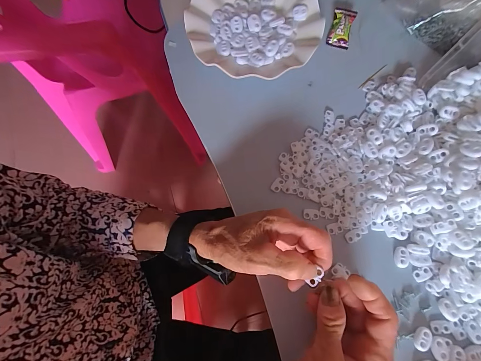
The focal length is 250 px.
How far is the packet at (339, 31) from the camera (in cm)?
36.0
